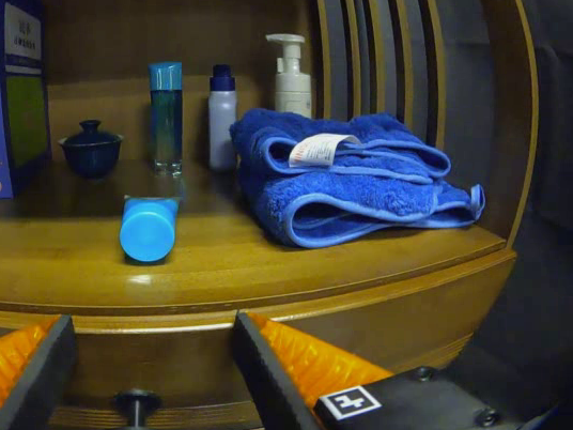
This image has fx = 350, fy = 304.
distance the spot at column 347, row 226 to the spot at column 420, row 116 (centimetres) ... 18
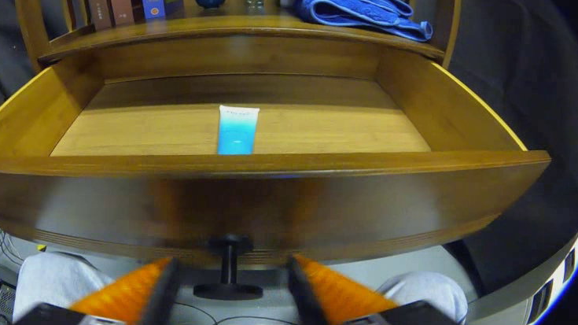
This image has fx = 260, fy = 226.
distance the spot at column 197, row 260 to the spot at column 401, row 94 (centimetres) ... 36
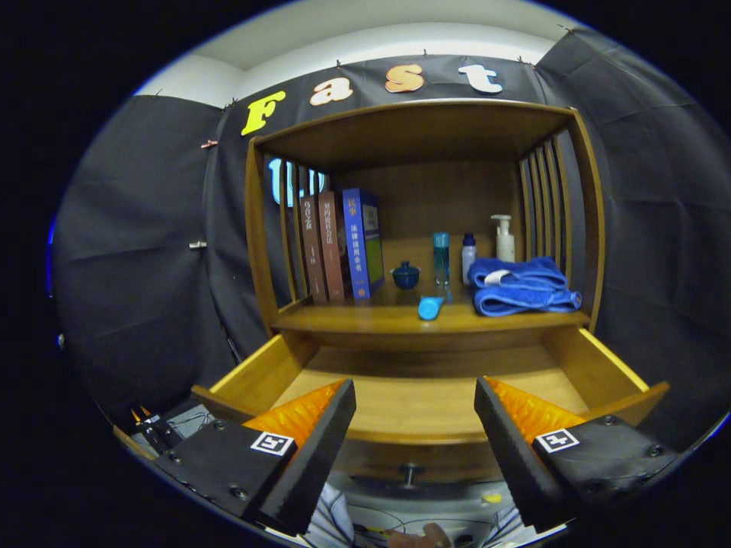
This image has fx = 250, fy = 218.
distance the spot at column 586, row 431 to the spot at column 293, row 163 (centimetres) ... 64
